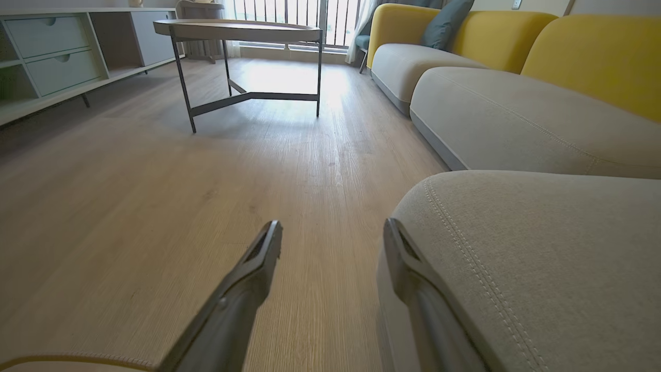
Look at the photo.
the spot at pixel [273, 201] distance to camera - 0.852 m
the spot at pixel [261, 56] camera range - 3.222 m
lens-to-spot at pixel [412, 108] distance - 1.434 m
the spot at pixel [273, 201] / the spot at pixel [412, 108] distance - 1.001 m
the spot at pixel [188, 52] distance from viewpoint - 2.873 m
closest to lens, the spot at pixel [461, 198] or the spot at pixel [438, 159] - the spot at pixel [461, 198]
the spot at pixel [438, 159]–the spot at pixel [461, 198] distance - 0.937 m
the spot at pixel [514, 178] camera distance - 0.339 m
